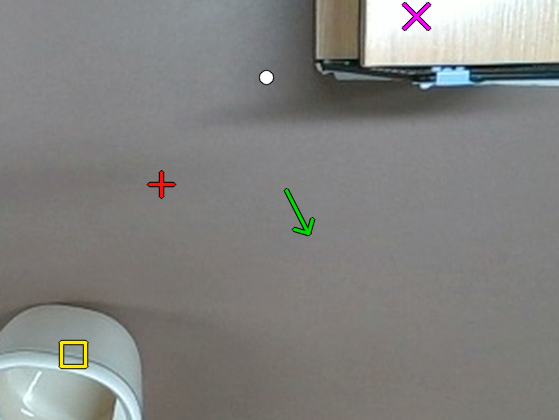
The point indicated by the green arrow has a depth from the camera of 63 centimetres.
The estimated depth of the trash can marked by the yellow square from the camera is 50 centimetres.
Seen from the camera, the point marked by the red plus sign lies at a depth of 61 centimetres.
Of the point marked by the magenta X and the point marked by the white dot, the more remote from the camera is the point marked by the white dot.
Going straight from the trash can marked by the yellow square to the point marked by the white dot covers 27 centimetres.
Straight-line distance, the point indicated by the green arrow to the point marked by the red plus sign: 13 centimetres.
